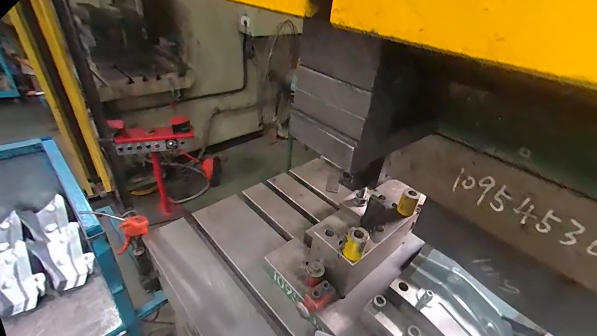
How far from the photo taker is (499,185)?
30.5cm

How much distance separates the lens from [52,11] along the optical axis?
0.498 m

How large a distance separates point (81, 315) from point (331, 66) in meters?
1.088

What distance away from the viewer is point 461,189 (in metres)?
0.336

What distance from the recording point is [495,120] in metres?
0.276

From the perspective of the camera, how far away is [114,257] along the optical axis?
2.446ft

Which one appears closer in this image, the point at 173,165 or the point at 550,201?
the point at 550,201

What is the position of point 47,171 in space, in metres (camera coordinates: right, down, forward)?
(-0.863, 0.014, 0.975)

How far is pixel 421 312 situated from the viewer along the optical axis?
53.9 centimetres

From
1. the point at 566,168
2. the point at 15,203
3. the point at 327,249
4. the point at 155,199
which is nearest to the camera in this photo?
the point at 566,168

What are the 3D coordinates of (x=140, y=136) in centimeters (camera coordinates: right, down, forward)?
(-85.3, -16.7, 153.2)

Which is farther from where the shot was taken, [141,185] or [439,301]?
[141,185]

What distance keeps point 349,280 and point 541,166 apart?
446mm

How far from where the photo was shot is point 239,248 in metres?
0.738

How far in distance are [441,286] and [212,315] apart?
1.498 ft

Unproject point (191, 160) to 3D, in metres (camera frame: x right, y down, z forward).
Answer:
(-0.831, -0.054, 2.204)

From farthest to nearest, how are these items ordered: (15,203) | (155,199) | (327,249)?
(155,199)
(15,203)
(327,249)

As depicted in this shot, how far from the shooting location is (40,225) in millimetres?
1007

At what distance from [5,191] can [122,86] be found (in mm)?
824

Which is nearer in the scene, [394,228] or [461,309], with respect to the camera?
[461,309]

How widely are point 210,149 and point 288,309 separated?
6.319ft

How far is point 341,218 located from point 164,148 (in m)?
1.220

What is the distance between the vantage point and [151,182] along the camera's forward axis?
200.8cm
